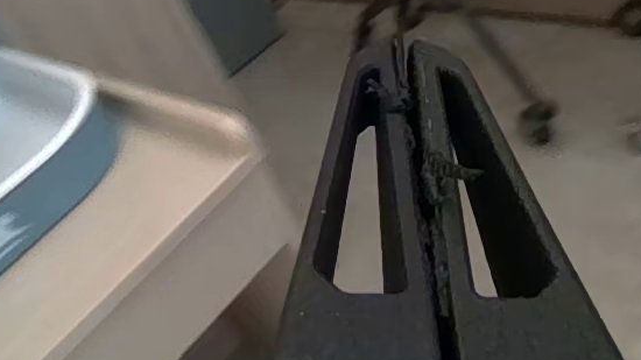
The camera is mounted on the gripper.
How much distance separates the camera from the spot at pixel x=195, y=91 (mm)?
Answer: 1449 mm
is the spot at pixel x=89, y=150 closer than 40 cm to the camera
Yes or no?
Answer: no
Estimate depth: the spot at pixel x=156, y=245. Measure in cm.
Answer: 59.3 cm
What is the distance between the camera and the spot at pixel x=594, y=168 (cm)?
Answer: 172.2 cm
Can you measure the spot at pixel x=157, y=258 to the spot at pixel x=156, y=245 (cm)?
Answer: 1.0 cm
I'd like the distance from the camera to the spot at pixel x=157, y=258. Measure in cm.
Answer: 59.5 cm
